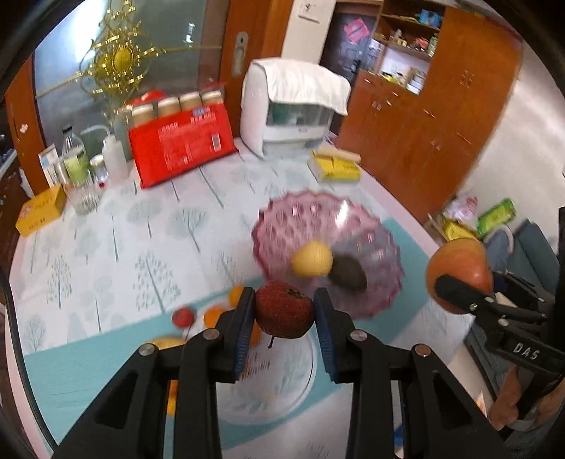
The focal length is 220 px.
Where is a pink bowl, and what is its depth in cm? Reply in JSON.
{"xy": [295, 219], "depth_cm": 42.8}
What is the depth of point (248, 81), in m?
0.483
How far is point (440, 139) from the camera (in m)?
1.264
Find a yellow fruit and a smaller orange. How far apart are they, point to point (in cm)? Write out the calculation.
Yellow fruit: at (313, 260), depth ~ 32.7 cm
Smaller orange: at (234, 290), depth ~ 31.7 cm
Difference in the image plane ~ 12.8 cm
Depth difference = 32.7 - 31.7 = 1.0 cm
Distance = sqrt(difference in the image plane**2 + depth difference**2) = sqrt(12.8**2 + 1.0**2) = 12.8 cm
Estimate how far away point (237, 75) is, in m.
0.521
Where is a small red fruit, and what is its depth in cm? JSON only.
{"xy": [283, 311], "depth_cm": 10.2}
